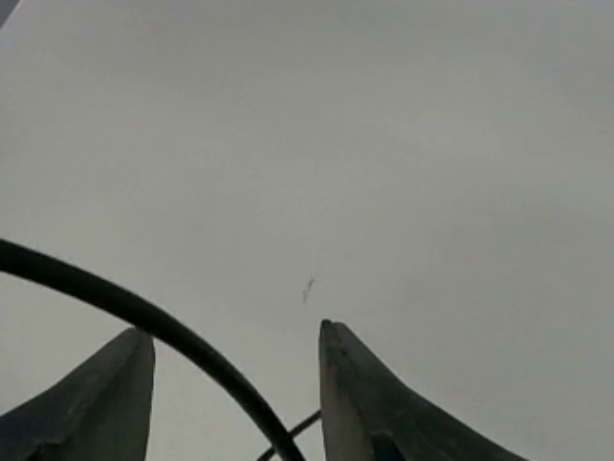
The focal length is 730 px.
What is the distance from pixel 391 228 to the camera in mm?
367

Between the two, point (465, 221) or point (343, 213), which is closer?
point (465, 221)

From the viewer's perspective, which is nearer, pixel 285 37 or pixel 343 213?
pixel 343 213

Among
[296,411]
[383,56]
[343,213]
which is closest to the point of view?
[296,411]

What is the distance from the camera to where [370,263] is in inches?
14.34

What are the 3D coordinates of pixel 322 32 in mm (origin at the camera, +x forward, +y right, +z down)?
(449, 9, -120)

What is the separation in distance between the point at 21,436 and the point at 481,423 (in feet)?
0.824

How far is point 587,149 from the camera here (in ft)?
1.108

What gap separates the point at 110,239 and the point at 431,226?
212 millimetres

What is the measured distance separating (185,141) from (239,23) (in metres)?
0.090

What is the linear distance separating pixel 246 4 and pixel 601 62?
0.239m

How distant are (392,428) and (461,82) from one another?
1.046ft

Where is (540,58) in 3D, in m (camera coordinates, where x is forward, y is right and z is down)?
(0.369, 0.115, -0.085)

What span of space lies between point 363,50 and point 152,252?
6.76 inches

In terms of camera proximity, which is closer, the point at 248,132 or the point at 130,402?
the point at 130,402

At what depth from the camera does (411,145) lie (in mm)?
383

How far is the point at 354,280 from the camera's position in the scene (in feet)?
1.196

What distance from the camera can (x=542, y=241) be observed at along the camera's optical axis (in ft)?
1.078

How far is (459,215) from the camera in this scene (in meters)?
0.353

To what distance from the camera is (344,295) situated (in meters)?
0.364

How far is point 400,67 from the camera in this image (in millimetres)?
408

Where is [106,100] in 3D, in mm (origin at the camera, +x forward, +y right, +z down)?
(522, -145, -93)

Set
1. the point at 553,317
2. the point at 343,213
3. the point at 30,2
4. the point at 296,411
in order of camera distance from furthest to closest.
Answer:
the point at 30,2
the point at 343,213
the point at 296,411
the point at 553,317
